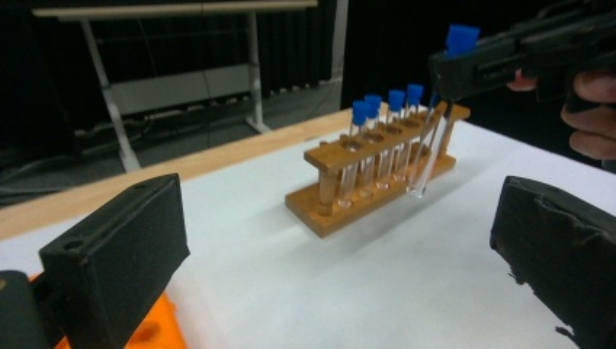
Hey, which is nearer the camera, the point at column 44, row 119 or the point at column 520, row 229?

the point at column 520, row 229

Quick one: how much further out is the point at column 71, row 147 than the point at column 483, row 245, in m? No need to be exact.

1.1 meters

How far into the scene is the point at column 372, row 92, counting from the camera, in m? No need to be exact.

1.4 meters

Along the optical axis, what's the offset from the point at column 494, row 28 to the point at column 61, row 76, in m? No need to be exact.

0.8 meters

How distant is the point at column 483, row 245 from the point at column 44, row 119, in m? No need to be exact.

1.7 meters

